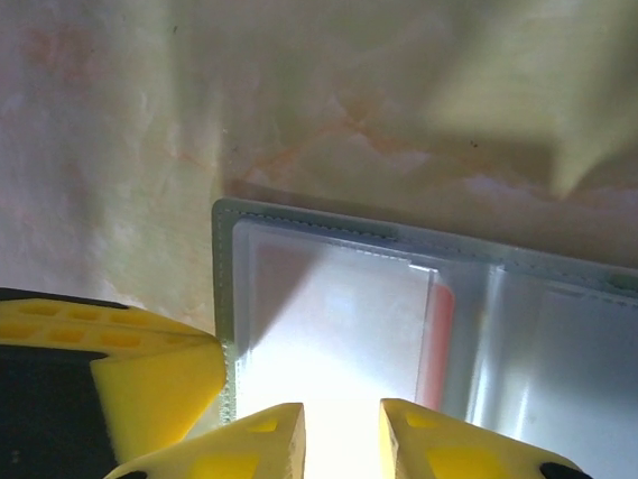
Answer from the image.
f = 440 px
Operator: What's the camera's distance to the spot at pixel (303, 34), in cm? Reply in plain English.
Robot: In this image, the depth of the spot at pixel (303, 34) is roughly 11.0 cm.
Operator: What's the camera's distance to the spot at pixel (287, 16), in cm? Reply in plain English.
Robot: In this image, the depth of the spot at pixel (287, 16) is roughly 11.2 cm.
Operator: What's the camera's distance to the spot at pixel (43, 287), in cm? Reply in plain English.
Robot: In this image, the depth of the spot at pixel (43, 287) is roughly 24.0 cm.
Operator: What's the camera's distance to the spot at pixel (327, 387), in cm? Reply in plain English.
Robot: In this image, the depth of the spot at pixel (327, 387) is roughly 11.2 cm.
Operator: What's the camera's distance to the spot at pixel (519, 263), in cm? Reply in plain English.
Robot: In this image, the depth of the spot at pixel (519, 263) is roughly 8.3 cm.
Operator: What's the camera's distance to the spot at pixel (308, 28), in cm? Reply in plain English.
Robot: In this image, the depth of the spot at pixel (308, 28) is roughly 10.9 cm.
